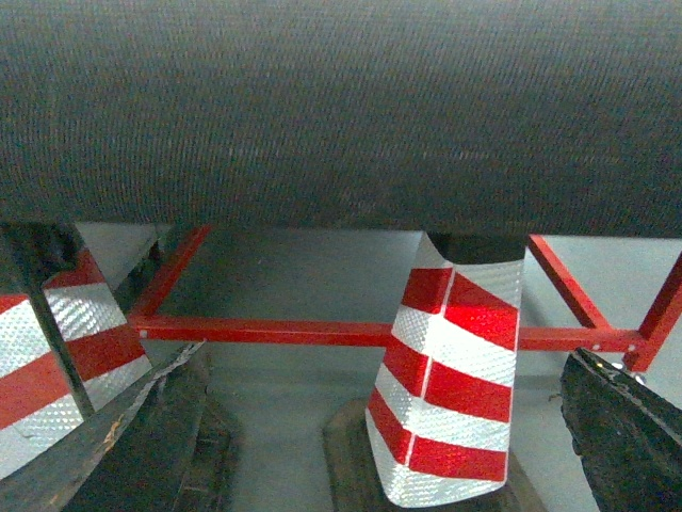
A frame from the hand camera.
### Can you tell how far the spot at <609, 419> is from the camera? A rough figure will do. Spell it out.
Three inches.

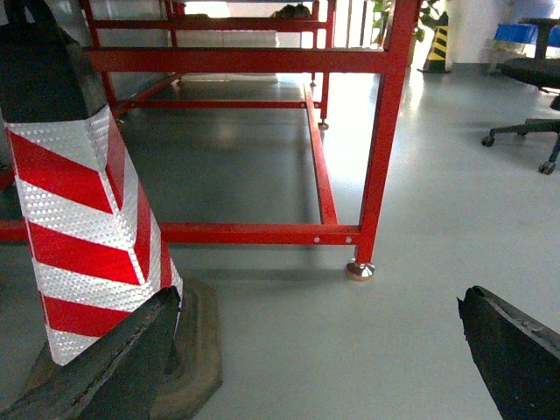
### Can you tell how far the spot at <367, 213> is from the camera? A rough figure will do. Spell it out.
Thirty-four inches.

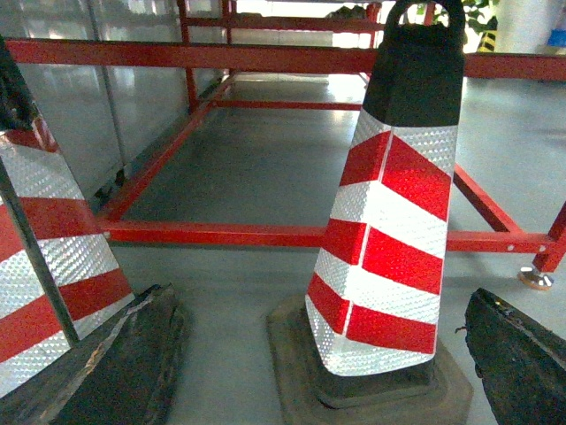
### Can you tell how far the spot at <330, 221> is from the camera? A rough figure will do. Spell it out.
Twenty-five inches.

